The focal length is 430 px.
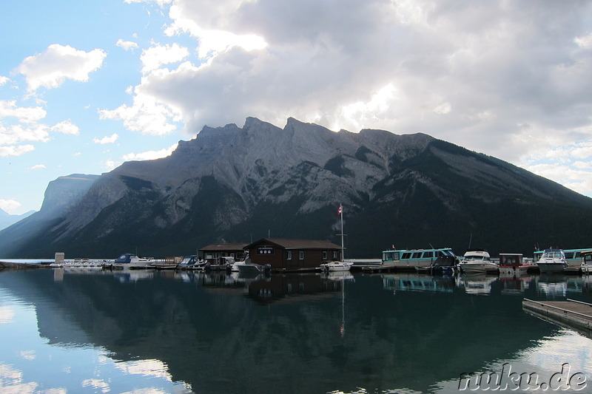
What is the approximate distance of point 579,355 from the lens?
18047 mm

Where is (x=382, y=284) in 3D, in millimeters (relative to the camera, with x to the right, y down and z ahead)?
(11435, 11484, 56062)

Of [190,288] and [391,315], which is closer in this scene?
[391,315]

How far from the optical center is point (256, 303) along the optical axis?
117ft

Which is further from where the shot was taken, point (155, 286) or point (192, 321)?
point (155, 286)

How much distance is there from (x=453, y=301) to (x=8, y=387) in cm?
3186

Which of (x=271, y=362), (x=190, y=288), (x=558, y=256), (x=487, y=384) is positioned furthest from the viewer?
(x=558, y=256)

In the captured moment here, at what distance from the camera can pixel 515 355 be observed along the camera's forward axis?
60.4ft

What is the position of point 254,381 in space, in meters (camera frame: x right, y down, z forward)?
(-1.48, 6.68, 15.39)

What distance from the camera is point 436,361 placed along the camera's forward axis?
17.7m

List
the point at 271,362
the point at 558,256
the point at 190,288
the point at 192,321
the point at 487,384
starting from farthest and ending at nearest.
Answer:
1. the point at 558,256
2. the point at 190,288
3. the point at 192,321
4. the point at 271,362
5. the point at 487,384

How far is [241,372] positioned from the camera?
54.2ft

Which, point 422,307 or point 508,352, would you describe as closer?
point 508,352

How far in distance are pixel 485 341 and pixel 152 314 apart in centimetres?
2216

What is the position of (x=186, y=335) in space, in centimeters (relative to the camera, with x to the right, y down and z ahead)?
(-597, 755, 2314)

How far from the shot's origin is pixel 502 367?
1680 centimetres

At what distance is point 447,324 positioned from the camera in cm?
2564

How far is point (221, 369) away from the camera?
16.9 meters

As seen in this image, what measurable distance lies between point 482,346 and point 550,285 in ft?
122

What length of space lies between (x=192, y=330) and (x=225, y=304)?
1058cm

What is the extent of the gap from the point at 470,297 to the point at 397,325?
1715 cm

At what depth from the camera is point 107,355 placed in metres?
19.7

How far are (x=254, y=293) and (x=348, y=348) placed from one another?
2506cm
